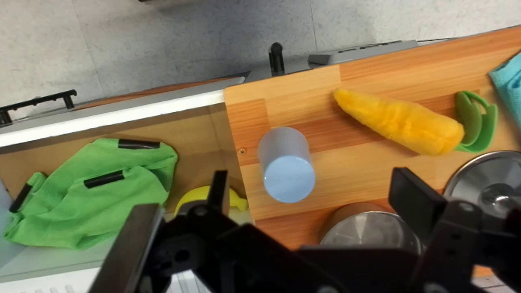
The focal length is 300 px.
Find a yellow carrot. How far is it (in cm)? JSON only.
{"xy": [424, 130], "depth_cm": 23.3}
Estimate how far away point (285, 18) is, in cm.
77.9
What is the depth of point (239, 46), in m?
0.81
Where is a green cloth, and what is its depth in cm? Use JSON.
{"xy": [69, 216], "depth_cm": 38.7}
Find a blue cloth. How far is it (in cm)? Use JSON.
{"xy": [505, 75], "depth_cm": 25.5}
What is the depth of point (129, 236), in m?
0.10
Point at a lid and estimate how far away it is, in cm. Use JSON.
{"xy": [483, 184], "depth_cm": 28.4}
